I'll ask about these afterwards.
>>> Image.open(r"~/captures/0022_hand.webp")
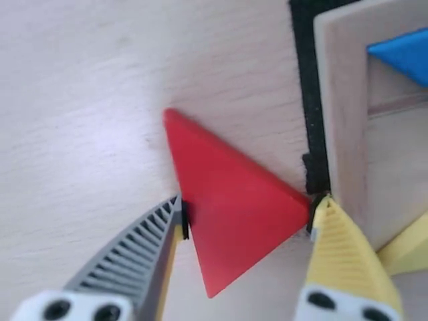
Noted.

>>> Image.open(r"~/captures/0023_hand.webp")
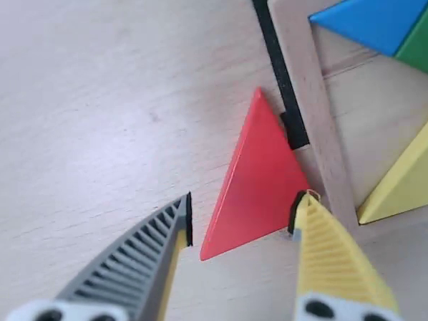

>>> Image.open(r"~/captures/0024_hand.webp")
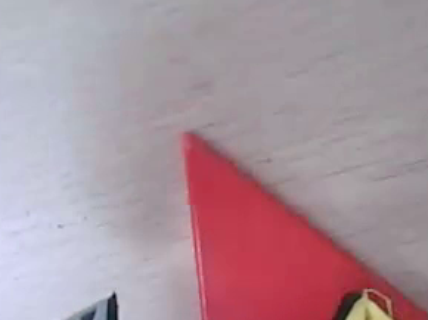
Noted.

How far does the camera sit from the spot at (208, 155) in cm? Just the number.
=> 12.2
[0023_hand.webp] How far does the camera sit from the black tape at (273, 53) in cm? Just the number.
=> 12.5
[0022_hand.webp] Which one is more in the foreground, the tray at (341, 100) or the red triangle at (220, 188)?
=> tray
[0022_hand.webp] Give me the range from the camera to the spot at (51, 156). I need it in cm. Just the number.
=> 10.7
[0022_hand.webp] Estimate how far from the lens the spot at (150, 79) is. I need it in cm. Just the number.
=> 9.0
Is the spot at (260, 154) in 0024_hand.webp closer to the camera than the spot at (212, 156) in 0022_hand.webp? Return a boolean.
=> false
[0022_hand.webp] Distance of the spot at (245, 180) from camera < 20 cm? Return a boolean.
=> true
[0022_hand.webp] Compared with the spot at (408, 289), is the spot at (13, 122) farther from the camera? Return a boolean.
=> false
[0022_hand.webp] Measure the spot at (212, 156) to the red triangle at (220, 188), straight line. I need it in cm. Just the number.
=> 1.4
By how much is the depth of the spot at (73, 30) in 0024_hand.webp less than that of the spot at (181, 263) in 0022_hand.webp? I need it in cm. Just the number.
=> 2.5
